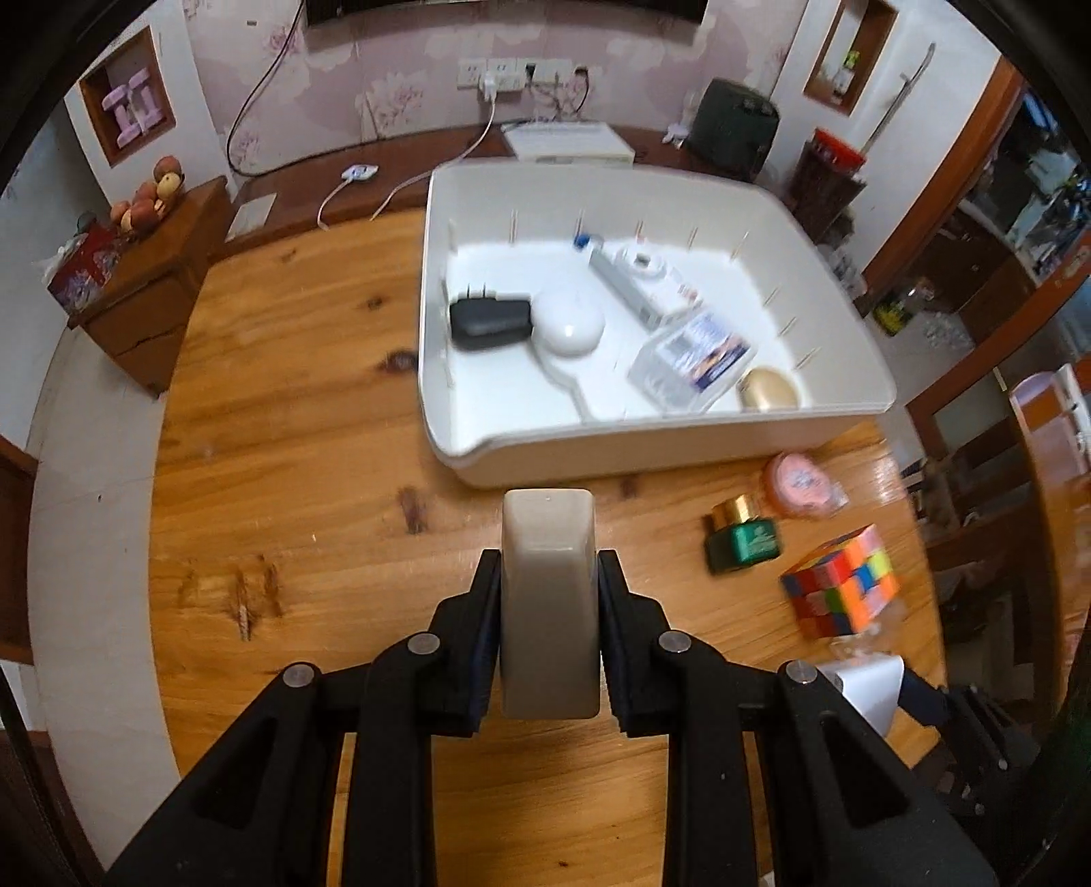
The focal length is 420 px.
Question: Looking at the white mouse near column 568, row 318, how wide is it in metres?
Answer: 0.047

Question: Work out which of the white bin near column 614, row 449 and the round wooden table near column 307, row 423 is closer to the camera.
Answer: white bin

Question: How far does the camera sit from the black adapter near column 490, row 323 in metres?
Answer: 0.272

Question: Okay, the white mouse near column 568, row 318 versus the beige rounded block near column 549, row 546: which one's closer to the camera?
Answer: beige rounded block

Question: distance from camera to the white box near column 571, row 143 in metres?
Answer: 0.872

